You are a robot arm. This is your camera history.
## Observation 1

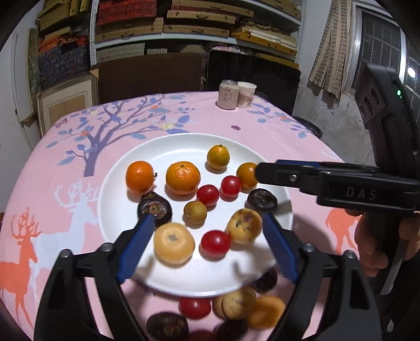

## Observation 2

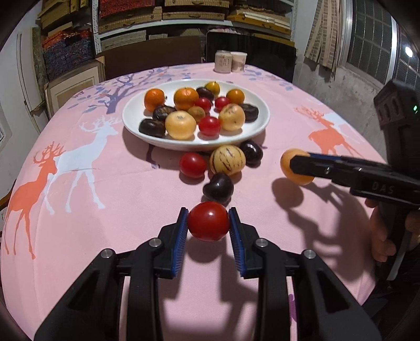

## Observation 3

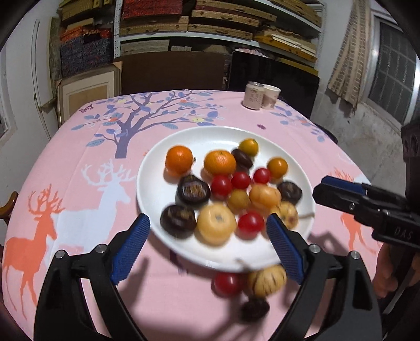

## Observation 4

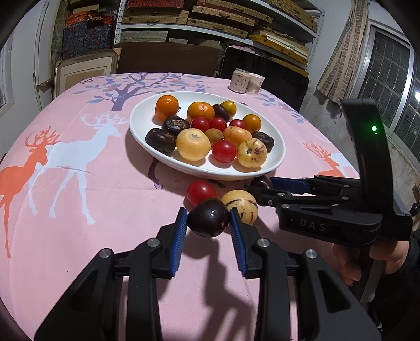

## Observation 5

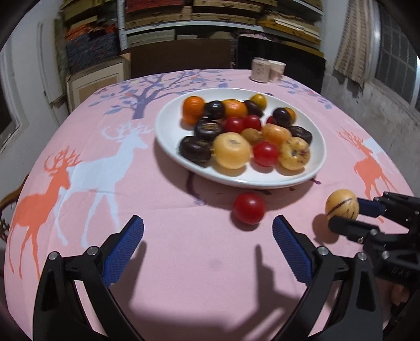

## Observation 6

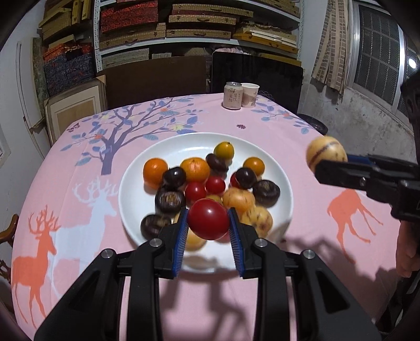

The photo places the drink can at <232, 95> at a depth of 49 centimeters.
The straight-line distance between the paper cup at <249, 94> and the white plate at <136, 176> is 47 centimeters.
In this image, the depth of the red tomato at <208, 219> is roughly 10 centimeters.
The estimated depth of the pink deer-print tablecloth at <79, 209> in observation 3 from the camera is 17 centimeters.
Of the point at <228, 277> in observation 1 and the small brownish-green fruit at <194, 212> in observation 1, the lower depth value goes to the point at <228, 277> in observation 1.
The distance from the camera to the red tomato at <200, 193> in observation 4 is 16 centimeters.
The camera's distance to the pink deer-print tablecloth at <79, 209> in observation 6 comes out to 20 centimeters.
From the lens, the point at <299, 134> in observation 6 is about 42 centimeters away.
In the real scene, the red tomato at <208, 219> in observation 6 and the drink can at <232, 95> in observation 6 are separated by 49 centimeters, point to point.
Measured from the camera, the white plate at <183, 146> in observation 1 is 29 centimeters away.
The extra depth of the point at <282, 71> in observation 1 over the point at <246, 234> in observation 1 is 104 centimeters.
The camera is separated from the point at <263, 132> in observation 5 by 20 centimeters.
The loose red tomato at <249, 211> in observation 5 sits 14 centimeters from the camera.
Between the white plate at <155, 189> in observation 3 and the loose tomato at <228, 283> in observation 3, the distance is 15 centimeters.
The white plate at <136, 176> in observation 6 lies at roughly 24 centimeters from the camera.
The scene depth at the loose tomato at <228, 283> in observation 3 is 13 centimeters.
